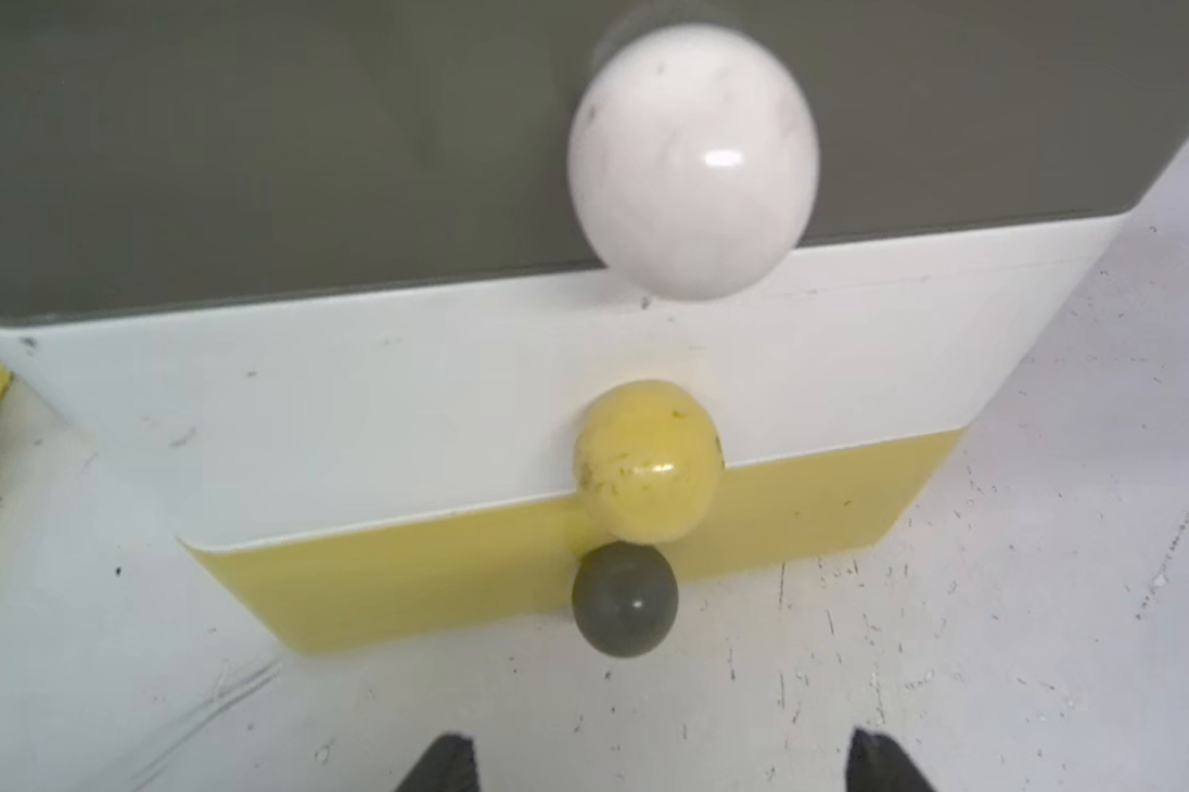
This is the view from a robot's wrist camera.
> In terms of the image's left and right, which way does the white ball knob go to reach the drawer near (x=171, y=38)?
[A] left
[B] right
[A] left
> Does the white ball knob measure less than 1 centimeter in width?
[A] Yes
[B] No
[B] No
